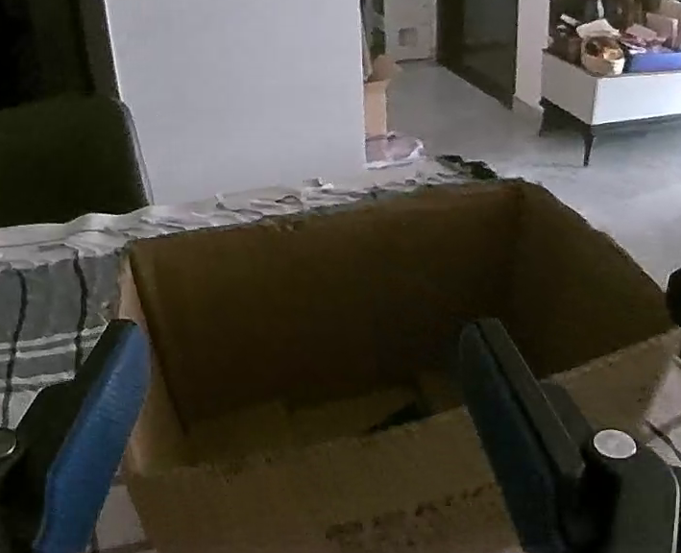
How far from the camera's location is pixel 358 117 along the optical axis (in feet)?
4.83

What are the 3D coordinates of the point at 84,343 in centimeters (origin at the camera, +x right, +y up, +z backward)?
(-20.6, -6.0, -44.7)

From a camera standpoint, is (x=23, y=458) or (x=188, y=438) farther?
(x=188, y=438)

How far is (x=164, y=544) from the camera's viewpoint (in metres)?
0.21

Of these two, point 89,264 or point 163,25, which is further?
point 163,25

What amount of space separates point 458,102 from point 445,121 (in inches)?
10.94

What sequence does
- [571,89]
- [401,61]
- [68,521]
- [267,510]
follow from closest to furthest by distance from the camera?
[68,521] < [267,510] < [571,89] < [401,61]

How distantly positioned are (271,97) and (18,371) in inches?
42.75

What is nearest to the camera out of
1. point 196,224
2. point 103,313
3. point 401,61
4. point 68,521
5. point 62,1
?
point 68,521

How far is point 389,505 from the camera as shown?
0.22 meters

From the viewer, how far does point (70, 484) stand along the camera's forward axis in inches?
3.11

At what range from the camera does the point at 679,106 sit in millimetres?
2192

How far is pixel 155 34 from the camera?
3.937ft

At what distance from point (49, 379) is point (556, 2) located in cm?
246.1

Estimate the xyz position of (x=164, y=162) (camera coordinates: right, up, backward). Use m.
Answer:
(-0.430, 0.272, -1.382)

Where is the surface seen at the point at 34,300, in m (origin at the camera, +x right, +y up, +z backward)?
(-0.279, -0.030, -0.492)

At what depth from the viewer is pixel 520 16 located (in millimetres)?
2459

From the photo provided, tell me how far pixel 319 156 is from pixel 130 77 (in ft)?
1.71

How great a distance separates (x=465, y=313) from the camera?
0.38m

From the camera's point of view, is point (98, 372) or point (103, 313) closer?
point (98, 372)

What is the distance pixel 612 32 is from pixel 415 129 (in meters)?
0.98

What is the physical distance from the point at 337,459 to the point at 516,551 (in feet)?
0.57

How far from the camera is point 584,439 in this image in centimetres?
8.6
